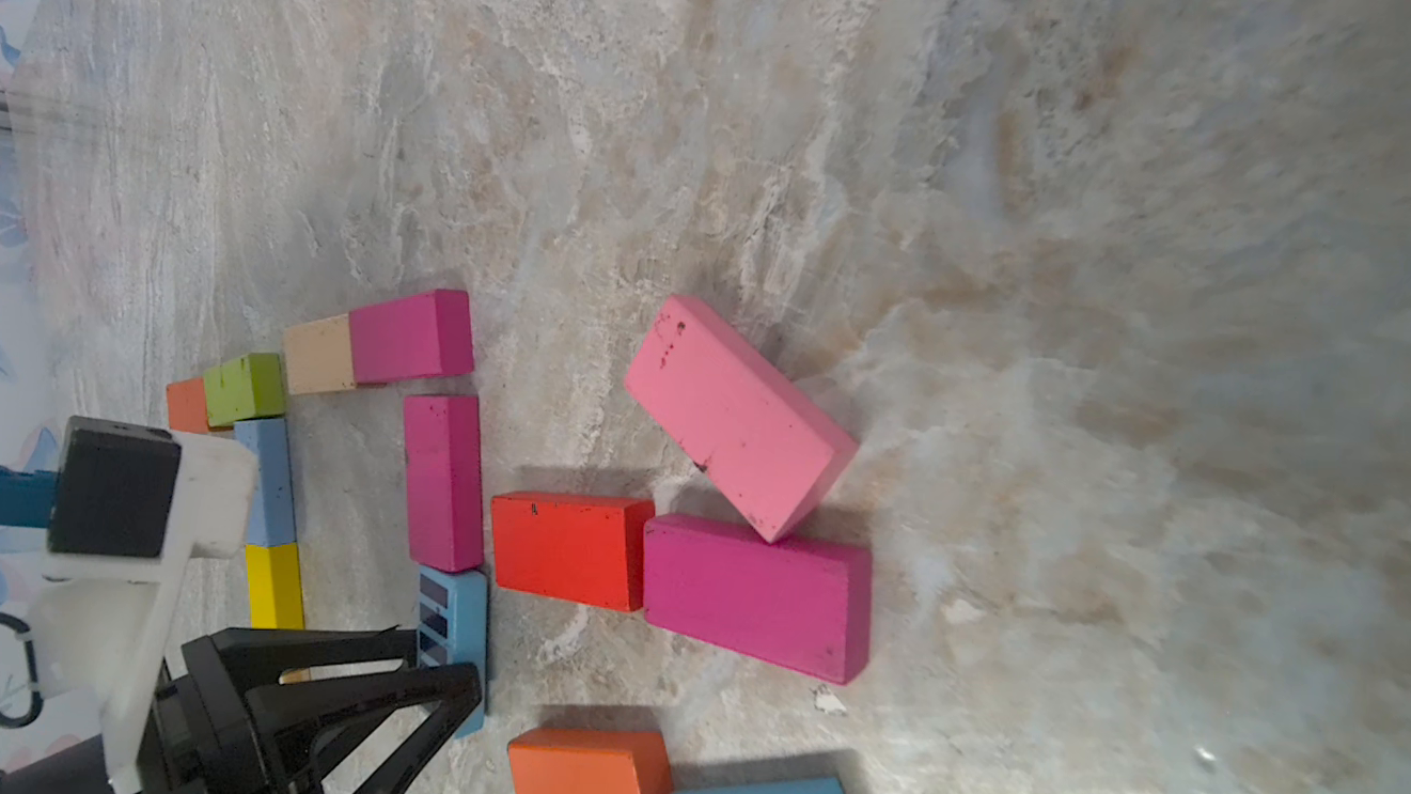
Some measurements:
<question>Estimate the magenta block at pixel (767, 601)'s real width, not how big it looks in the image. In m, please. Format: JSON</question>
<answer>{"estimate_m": 0.029}</answer>
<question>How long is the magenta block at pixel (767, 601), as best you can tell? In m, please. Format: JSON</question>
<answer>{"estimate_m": 0.063}</answer>
